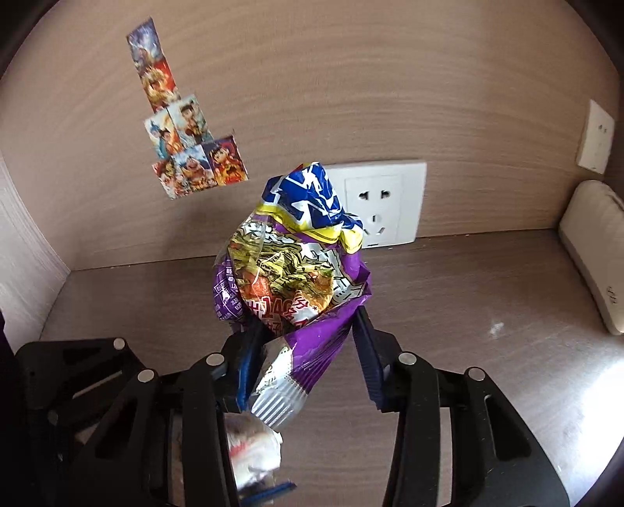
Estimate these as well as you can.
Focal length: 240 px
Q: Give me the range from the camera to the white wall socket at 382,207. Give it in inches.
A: Its depth is about 8.3 inches.
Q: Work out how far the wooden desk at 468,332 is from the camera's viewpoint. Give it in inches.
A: Maybe 6.1 inches.
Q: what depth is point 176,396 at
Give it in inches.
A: About 2.4 inches.
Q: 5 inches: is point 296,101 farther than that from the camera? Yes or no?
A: yes
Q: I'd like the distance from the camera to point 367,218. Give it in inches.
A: Maybe 8.6 inches.
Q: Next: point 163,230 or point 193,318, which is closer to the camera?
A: Looks like point 193,318.
